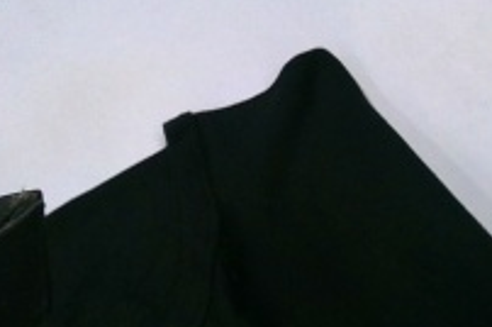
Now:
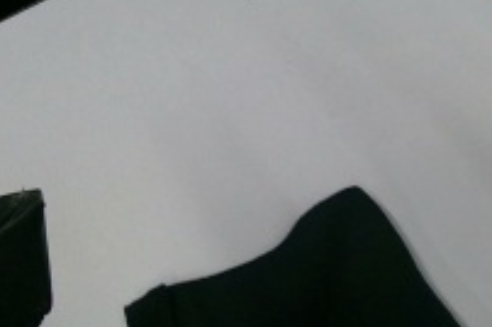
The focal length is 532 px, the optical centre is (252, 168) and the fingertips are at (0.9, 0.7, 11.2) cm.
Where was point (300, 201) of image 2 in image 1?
[279, 58]
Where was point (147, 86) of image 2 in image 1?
out of view
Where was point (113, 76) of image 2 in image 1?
out of view
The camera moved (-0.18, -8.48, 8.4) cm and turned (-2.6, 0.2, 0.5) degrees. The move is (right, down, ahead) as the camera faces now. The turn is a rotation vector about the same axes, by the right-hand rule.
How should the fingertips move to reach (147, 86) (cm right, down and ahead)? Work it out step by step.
In image 1: out of view, so can't triangulate
Estimated depth ≈ 25.2 cm
Right of the camera = (x - centre x) × depth / focal length = (147 - 252) × 25.2 / 532 = -5.0 cm
Down from the camera = (y - centre y) × depth / focal length = (86 - 168) × 25.2 / 532 = -3.9 cm
From the fingertips = (right, down, depth) - fingertips = (-5.0, -3.9, 25.2) - (0.9, 0.7, 11.2) = (-5.9, -4.6, 14.0) cm
Between the fingers? no
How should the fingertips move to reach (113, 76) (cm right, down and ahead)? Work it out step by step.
In image 1: out of view, so can't triangulate
Estimated depth ≈ 25.9 cm
Right of the camera = (x - centre x) × depth / focal length = (113 - 252) × 25.9 / 532 = -6.8 cm
Down from the camera = (y - centre y) × depth / focal length = (76 - 168) × 25.9 / 532 = -4.5 cm
From the fingertips = (right, down, depth) - fingertips = (-6.8, -4.5, 25.9) - (0.9, 0.7, 11.2) = (-7.7, -5.2, 14.7) cm
Between the fingers? no
